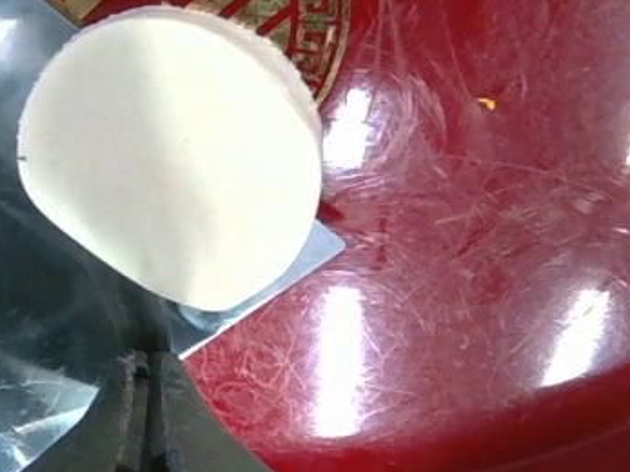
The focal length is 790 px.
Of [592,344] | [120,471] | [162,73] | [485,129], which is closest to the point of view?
[120,471]

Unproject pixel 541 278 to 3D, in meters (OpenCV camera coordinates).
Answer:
(0.042, 0.008, 0.162)

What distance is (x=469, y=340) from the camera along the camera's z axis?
174 mm

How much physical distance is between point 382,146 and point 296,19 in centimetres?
2.8

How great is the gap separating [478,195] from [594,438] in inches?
3.03

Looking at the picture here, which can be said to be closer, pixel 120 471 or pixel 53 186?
pixel 120 471

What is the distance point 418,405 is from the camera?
0.619ft

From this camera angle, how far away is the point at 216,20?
0.372 feet

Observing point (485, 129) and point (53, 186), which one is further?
point (485, 129)

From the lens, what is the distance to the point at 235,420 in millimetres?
196

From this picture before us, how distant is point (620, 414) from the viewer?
7.39 inches

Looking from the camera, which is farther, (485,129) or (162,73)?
(485,129)

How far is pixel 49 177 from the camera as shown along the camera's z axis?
0.392 ft

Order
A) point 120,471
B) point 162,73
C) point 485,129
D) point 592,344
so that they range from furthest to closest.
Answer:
point 592,344, point 485,129, point 162,73, point 120,471

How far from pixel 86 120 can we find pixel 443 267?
0.257 feet

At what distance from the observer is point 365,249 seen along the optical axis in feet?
0.520

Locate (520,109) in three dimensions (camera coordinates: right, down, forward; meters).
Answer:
(0.032, -0.020, 0.139)

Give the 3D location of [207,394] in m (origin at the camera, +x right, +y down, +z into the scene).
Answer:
(-0.026, 0.039, 0.190)

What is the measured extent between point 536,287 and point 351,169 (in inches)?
1.81

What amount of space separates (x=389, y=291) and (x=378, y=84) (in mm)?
47

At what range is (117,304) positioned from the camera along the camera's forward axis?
0.463 ft

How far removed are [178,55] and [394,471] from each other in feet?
0.440

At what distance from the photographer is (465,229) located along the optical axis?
15.5 centimetres
